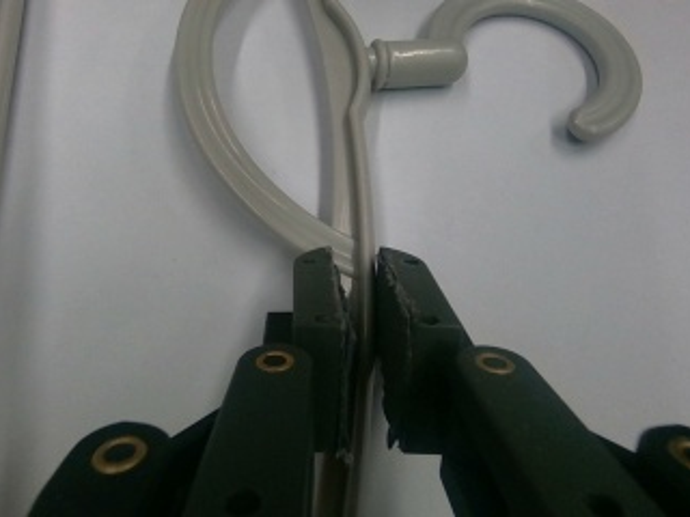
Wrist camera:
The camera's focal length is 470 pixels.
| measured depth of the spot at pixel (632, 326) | 12.4 cm. |
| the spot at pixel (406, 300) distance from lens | 8.3 cm. |
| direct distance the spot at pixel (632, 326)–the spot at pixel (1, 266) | 16.3 cm. |
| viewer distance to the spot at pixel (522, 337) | 12.0 cm. |
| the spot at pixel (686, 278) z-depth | 13.0 cm. |
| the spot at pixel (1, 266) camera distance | 11.4 cm. |
